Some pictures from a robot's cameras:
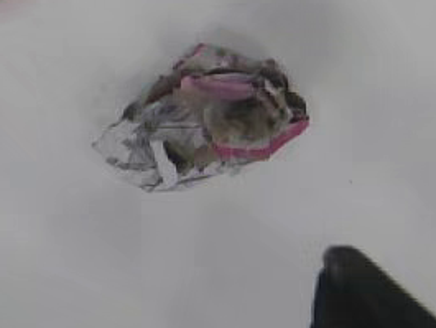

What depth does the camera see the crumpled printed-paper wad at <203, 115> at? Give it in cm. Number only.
19.9
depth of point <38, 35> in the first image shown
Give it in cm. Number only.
21.4
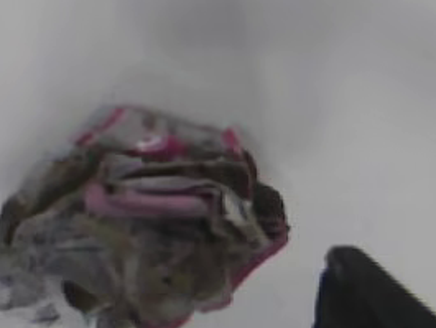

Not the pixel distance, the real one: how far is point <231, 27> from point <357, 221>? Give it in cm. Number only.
4.4
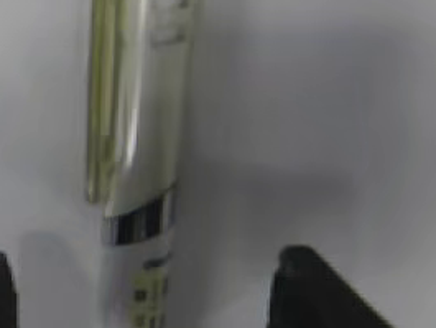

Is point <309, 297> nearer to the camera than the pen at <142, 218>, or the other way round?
point <309, 297>
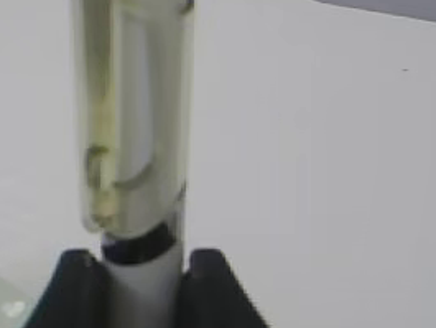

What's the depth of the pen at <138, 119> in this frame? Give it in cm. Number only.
9.7
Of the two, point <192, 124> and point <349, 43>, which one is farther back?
point <349, 43>
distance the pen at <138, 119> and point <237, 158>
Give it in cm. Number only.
50.8
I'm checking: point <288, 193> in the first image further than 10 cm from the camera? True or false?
true
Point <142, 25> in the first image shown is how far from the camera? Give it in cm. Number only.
21.4
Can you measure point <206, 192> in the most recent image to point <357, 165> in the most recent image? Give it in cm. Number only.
11.6
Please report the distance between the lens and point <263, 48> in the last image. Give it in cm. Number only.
78.1
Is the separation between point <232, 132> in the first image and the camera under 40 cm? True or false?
true
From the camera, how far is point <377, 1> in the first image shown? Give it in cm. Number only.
21.2
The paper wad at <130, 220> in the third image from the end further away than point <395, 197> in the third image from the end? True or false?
false
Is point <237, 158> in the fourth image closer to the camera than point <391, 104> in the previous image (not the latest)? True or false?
false
